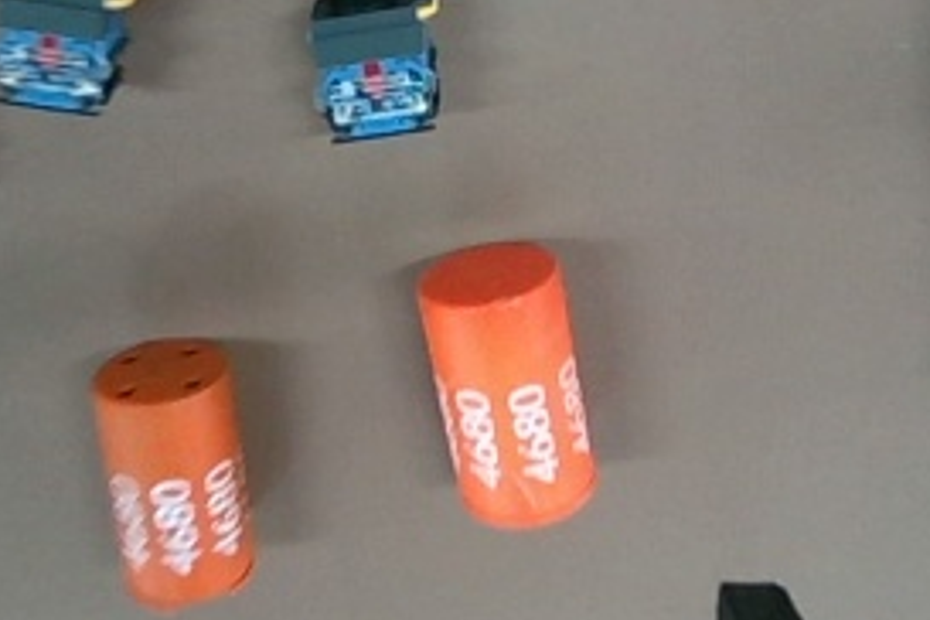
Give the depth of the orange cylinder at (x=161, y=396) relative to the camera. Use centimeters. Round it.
42 cm
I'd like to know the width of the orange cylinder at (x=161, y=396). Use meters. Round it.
0.04 m
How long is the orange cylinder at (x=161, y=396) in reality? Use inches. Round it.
3 in
